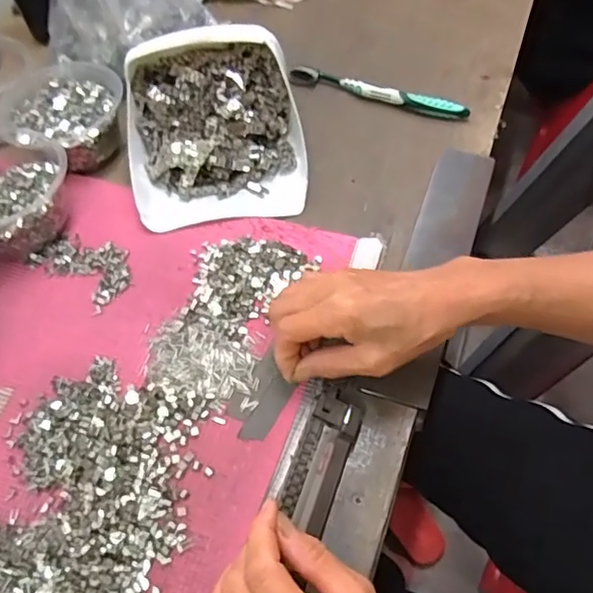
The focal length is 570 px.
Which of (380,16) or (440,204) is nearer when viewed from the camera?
(440,204)

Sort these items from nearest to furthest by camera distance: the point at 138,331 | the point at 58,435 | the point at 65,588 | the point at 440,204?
the point at 65,588
the point at 58,435
the point at 138,331
the point at 440,204

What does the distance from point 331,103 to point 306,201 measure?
0.131 m

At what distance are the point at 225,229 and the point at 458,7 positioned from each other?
0.387m

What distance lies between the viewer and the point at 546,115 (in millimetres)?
1269

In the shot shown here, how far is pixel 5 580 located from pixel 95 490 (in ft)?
0.245

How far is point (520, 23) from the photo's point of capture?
61.8 centimetres

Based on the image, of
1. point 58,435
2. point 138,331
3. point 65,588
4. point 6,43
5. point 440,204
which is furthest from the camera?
point 6,43

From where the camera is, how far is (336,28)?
637 mm

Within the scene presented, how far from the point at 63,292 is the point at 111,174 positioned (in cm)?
14.9

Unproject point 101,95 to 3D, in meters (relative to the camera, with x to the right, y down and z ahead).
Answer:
(-0.185, -0.191, 0.545)

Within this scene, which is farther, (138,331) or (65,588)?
(138,331)

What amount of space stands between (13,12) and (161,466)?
23.80 inches

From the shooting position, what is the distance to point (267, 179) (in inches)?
20.43

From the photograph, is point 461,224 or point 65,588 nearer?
point 65,588

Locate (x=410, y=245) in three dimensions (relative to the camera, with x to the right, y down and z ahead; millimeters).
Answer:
(94, -42, 474)

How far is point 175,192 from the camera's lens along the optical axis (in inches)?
20.34

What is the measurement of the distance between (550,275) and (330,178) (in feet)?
0.752

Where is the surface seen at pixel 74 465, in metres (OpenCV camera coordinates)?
(-0.152, 0.115, 0.385)

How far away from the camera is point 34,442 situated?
39.4 centimetres

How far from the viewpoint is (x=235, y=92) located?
1.710ft

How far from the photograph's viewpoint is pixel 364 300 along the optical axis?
0.349m

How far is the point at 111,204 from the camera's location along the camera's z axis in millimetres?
516
